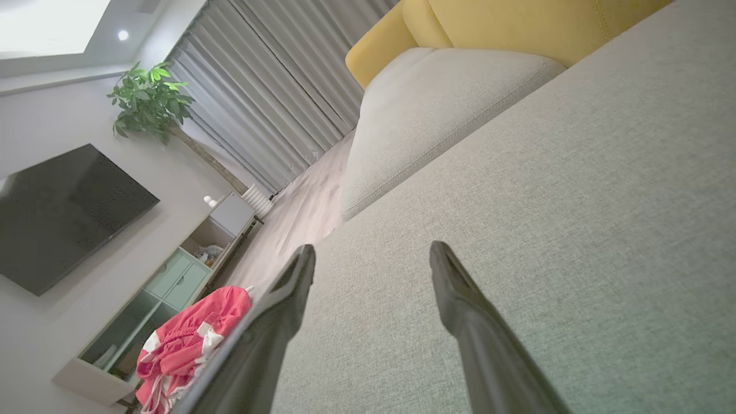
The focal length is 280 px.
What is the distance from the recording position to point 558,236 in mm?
190

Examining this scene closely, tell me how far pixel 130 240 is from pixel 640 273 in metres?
3.045

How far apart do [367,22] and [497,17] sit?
3.029 m

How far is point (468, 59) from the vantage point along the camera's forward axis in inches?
31.04

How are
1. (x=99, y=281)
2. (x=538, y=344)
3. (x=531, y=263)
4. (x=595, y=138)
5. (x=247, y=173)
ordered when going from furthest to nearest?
(x=247, y=173), (x=99, y=281), (x=595, y=138), (x=531, y=263), (x=538, y=344)

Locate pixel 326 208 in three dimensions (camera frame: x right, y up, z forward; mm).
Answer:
(-299, 157, 2042)

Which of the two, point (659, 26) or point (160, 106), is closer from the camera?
point (659, 26)

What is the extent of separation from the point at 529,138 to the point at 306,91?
3.747 meters

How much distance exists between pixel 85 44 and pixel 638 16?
13.512ft

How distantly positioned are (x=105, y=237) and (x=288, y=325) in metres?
2.816

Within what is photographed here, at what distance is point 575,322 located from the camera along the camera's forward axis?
0.499ft

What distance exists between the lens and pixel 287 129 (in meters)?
3.772

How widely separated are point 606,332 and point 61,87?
13.328ft

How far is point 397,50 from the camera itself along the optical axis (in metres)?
2.476

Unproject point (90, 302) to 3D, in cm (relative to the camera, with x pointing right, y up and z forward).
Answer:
(-192.3, -50.1, 188.8)

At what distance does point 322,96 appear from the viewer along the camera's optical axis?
11.639 ft

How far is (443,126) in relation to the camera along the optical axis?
0.582 meters

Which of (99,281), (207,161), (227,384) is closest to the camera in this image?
(227,384)

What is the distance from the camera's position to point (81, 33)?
7.982 ft

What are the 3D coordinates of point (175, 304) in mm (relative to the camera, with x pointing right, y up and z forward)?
(-1404, -540, 2039)

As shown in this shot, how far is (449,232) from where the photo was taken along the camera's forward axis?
266mm

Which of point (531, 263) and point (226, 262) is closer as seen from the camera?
point (531, 263)
